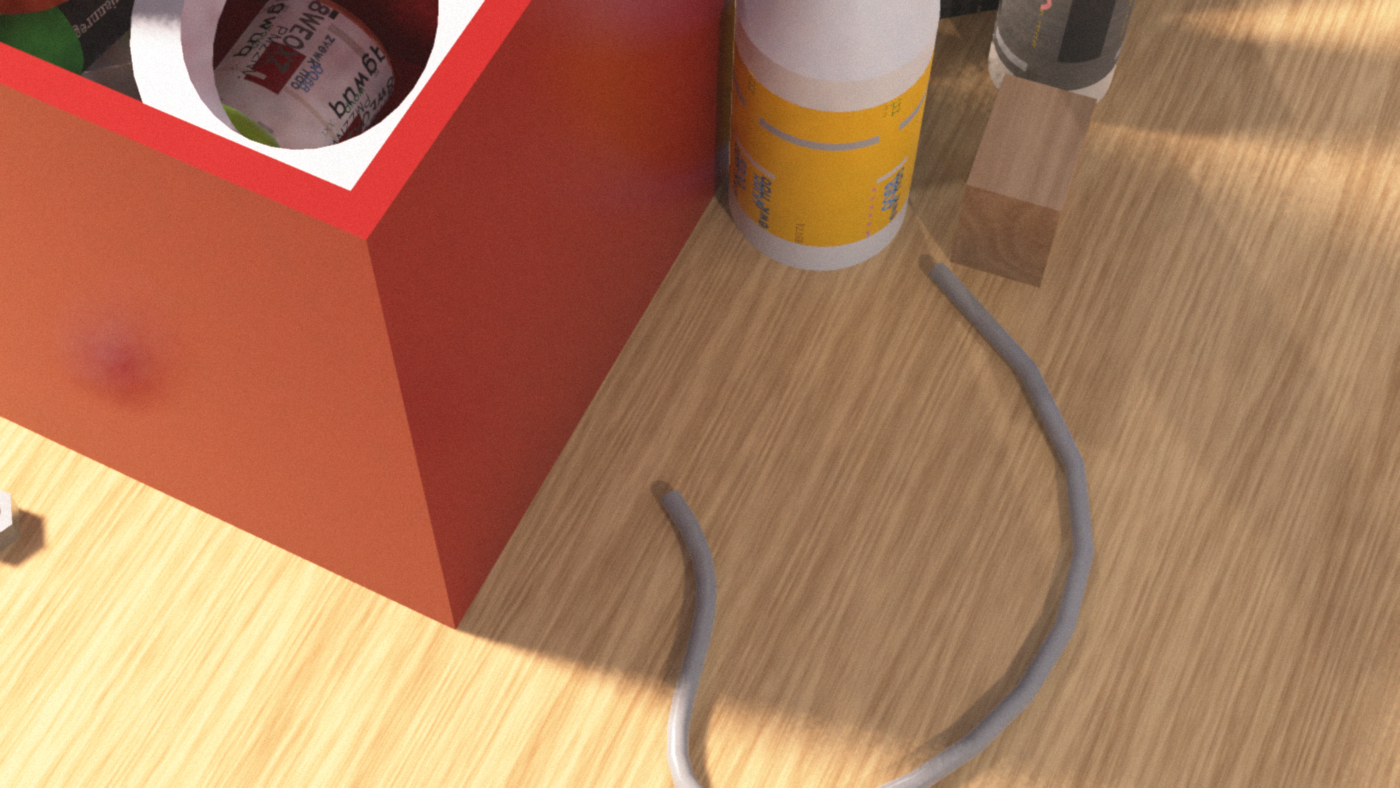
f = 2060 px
Quick sanity check: the block seen at (1021, 180) more than 40 inches out from the camera?
No

Quick sanity check: the spot at (565, 203) more than 50 inches out from the camera?
No

Quick sanity check: the spot at (894, 184) more than 10 inches out from the camera?
Yes

Quick sanity check: the spot at (936, 117) more than 10 inches out from the camera?
Yes

Quick sanity check: the spot at (298, 463) more than 10 inches out from the camera?
Yes

